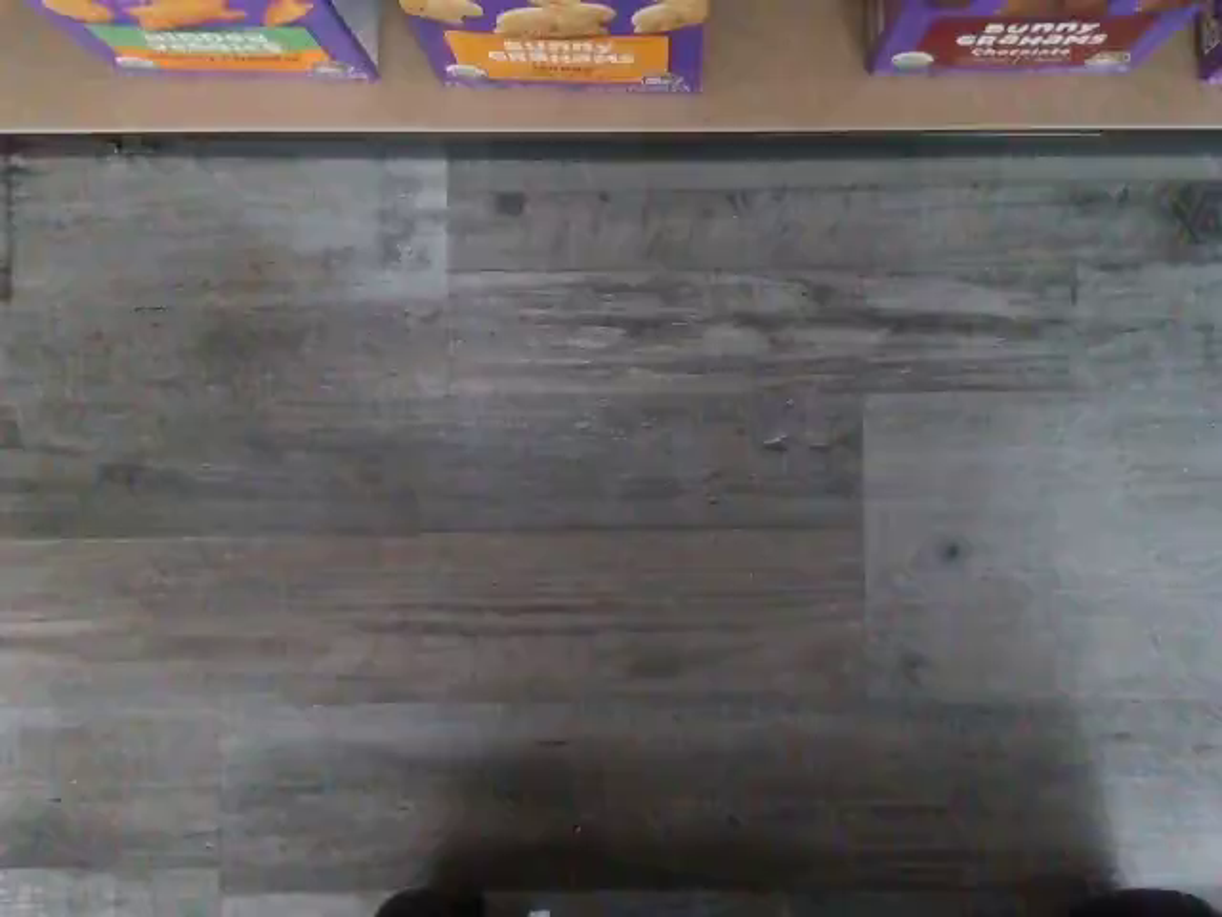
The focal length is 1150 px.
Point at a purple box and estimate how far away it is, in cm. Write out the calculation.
Location: (631, 46)
Edge pixels: (422, 46), (701, 46)
Size in pixels = 701 - 422 = 279 px
Physical size: about 13.4 cm
Distance = focal length * physical size / size in pixels = 1150 * 13.4 / 279 = 55.2 cm
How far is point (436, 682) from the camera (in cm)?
69.2
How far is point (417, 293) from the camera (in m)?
0.693
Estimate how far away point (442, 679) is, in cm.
69.2
